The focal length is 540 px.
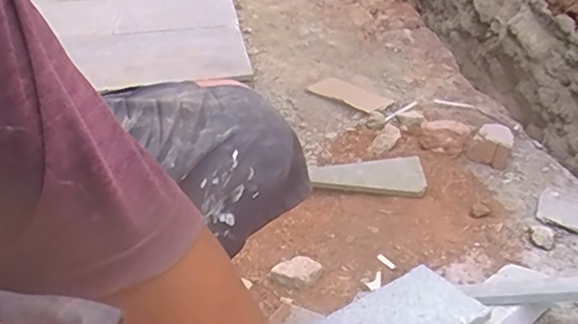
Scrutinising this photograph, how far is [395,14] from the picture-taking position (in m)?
2.00

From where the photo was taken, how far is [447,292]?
0.72 metres

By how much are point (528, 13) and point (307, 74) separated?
4.421ft

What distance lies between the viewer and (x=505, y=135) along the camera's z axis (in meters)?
1.16

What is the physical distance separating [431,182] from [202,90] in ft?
2.50

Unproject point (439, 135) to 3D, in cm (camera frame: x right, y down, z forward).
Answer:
(33.7, -5.9, 119.5)

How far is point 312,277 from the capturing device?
0.83 m

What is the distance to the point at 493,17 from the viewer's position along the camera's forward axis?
2607 millimetres

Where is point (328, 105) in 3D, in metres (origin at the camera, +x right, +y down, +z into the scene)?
(0.101, -0.142, 1.361)

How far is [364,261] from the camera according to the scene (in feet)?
2.95

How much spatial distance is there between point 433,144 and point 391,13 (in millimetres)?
975

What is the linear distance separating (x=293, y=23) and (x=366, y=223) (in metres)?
1.16

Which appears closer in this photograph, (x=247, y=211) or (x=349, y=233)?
(x=247, y=211)

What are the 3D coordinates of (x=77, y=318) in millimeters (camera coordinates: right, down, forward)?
(-51, 38, 134)

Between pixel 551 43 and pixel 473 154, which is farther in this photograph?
pixel 551 43

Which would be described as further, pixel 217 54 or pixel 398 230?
pixel 217 54

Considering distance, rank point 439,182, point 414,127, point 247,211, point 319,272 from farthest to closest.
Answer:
point 414,127
point 439,182
point 319,272
point 247,211

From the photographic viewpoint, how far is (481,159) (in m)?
1.15

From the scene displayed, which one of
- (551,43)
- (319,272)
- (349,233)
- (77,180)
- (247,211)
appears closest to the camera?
(77,180)

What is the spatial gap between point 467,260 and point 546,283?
0.597 ft

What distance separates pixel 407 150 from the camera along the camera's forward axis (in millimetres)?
1204

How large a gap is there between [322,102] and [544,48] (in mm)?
1290

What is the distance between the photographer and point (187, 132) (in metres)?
0.41
